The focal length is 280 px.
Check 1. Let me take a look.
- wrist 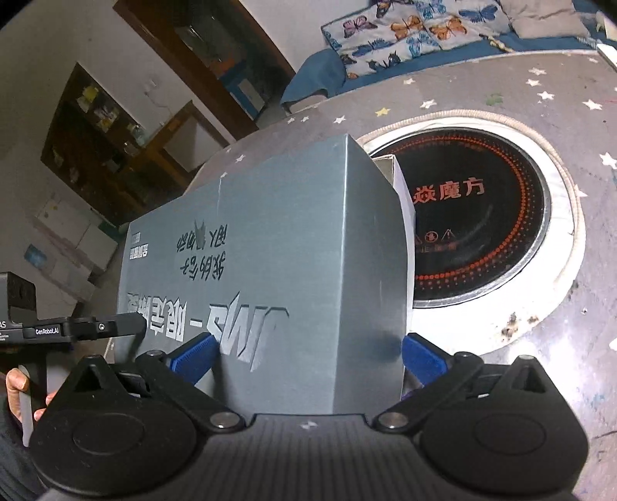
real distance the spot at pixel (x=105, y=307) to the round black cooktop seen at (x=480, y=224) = 354.6 cm
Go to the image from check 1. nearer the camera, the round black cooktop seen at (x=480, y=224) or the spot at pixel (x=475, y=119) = The round black cooktop seen at (x=480, y=224)
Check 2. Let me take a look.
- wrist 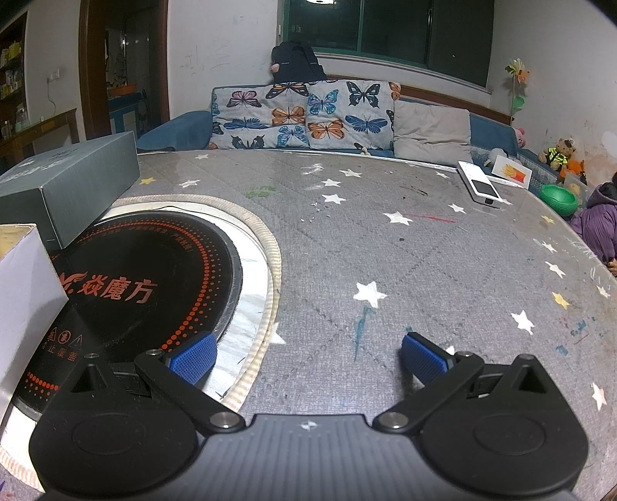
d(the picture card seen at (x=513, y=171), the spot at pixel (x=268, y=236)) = 201.6 cm
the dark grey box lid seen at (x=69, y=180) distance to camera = 20.7 cm
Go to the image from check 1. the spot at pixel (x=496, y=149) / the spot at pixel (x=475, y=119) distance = 6.8 cm
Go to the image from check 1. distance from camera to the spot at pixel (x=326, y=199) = 11.8 cm
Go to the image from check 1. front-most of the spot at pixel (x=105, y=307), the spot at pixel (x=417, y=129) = The spot at pixel (x=417, y=129)
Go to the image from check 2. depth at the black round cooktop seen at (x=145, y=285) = 19.2 cm
